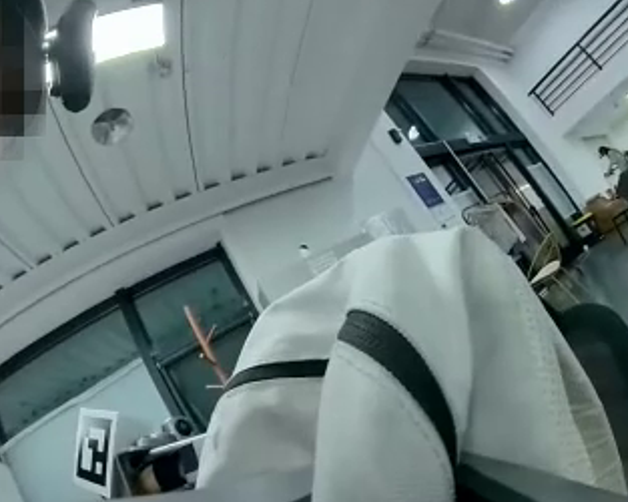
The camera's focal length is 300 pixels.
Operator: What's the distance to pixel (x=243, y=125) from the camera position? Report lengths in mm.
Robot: 2396 millimeters.
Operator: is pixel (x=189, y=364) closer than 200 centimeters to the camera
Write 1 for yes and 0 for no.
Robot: 0
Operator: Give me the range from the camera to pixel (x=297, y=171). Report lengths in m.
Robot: 3.081 meters.
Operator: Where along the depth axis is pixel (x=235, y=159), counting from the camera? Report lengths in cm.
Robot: 268.0 centimeters.
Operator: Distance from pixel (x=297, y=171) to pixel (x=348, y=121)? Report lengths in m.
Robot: 0.691 meters.
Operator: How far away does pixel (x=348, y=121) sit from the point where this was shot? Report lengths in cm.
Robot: 271.1 centimeters.
